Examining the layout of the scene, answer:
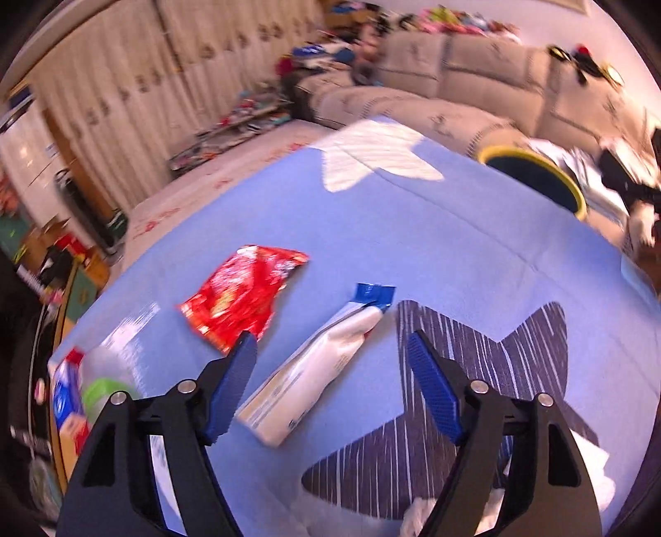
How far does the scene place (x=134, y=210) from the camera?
1768mm

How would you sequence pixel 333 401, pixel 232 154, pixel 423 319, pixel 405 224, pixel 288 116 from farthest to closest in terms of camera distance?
pixel 288 116 > pixel 232 154 > pixel 405 224 > pixel 423 319 > pixel 333 401

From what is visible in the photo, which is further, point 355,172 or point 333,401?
point 355,172

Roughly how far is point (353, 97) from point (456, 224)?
1.574 meters

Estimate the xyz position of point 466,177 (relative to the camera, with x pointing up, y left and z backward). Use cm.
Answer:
(11.5, -16.6, -25.8)

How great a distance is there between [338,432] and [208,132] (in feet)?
8.213

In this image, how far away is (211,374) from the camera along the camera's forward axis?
0.079 m

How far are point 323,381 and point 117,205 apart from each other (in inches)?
109.90

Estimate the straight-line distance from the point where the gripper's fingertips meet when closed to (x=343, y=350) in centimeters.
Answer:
2.5

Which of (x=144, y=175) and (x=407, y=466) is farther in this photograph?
(x=144, y=175)

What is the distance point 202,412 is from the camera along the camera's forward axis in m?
0.064

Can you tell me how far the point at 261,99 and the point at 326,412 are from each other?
2.597m

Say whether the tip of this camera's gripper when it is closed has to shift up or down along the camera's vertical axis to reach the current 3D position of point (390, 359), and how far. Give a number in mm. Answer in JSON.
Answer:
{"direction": "down", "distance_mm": 22}

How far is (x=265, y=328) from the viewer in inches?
7.20

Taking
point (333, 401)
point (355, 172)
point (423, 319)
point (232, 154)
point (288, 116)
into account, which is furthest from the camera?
point (288, 116)

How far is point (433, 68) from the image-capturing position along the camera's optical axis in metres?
1.193

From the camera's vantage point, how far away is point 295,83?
1.781 m

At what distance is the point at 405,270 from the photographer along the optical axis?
0.647ft

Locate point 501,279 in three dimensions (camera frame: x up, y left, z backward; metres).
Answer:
(-0.005, -0.143, -0.174)

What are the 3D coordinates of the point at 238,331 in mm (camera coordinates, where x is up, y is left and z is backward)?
(-45, 68, -181)

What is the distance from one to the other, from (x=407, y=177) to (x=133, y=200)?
2686 millimetres

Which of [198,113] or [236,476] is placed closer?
[236,476]

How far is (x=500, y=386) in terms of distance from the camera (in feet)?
0.420

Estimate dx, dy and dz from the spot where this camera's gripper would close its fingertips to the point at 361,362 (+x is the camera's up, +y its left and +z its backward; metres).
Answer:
(-0.025, -0.022, -0.030)

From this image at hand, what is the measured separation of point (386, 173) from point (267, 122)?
85.59 inches

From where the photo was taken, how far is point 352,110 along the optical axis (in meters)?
1.395

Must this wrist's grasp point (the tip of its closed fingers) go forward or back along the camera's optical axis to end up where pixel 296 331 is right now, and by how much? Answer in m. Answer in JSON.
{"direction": "forward", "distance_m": 0.051}
